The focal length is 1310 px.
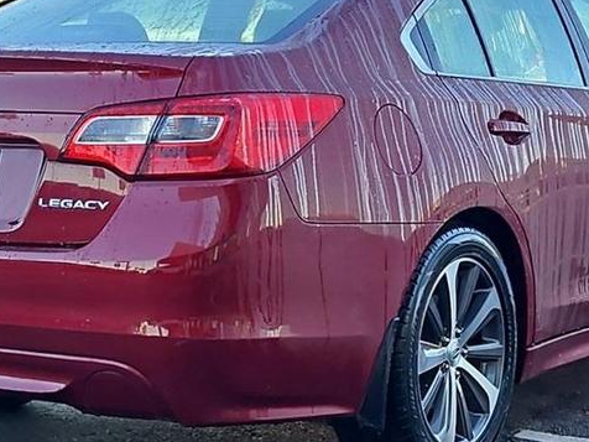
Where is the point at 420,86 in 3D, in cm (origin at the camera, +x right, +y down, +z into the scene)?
(34, -37, 360)

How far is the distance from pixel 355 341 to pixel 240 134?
61cm

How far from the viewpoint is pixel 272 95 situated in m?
3.14

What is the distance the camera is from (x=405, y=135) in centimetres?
346

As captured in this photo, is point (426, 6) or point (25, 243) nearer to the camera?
point (25, 243)

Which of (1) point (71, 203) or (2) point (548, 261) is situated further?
(2) point (548, 261)

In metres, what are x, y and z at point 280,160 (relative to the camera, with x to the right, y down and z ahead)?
(-0.03, -0.14, 3.10)

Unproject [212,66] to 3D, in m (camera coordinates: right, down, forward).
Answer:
(-0.20, -0.37, 3.11)

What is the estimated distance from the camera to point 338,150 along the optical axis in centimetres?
323

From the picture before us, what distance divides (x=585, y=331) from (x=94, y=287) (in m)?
2.02

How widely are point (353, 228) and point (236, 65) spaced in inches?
19.5

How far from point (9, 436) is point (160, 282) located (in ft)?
4.83

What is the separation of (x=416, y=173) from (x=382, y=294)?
0.34 metres

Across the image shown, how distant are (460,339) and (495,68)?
880 millimetres

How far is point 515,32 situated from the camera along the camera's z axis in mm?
4276

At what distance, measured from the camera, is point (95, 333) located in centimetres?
303

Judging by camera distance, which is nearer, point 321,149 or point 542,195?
point 321,149

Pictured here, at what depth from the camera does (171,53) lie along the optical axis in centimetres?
318

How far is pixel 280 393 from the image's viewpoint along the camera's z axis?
3167 mm

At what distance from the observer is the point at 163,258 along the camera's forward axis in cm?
299

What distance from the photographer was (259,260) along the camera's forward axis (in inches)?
120
